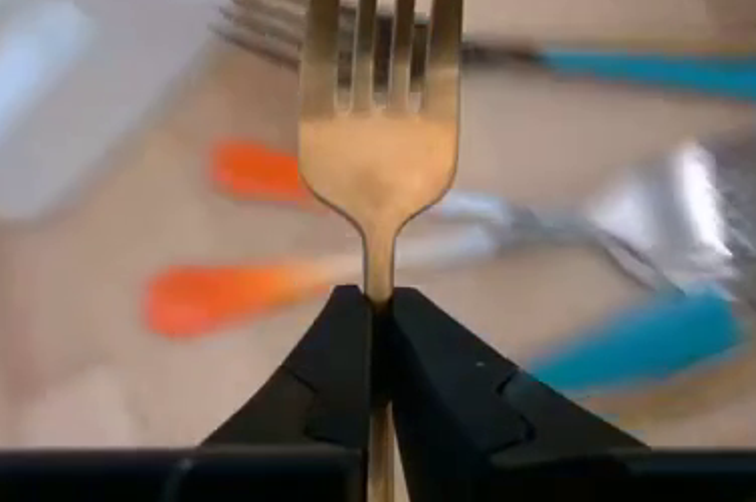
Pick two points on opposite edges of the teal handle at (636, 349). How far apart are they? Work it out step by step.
Actual span: about 1.7 cm
Endpoints: (622, 315), (651, 383)
Span in pixels = sqrt((651 - 622)^2 + (383 - 315)^2) = 74 px
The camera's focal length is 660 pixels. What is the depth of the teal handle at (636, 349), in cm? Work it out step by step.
Depth = focal length * actual span / span in pixels = 660 * 1.7 / 74 = 15.2 cm
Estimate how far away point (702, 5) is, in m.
0.17
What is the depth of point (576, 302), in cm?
16.1
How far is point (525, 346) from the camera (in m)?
0.16
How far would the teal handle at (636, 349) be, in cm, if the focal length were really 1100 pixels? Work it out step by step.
Depth = focal length * actual span / span in pixels = 1100 * 1.7 / 74 = 25.3 cm
